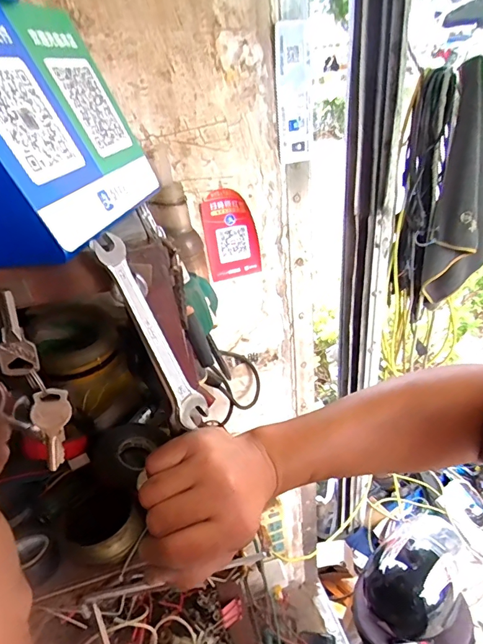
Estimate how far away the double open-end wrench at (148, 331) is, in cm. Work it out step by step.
Edge pixels: (104, 234), (196, 427)
True size parallel to the image plane ~ 12.2 cm
Apparent size = sqrt((196 - 104)**2 + (427 - 234)**2) = 214 px
Focal length ~ 440 px
Distance from the camera = focal length * true size / apparent size = 440 * 12.2 / 214 = 25.1 cm
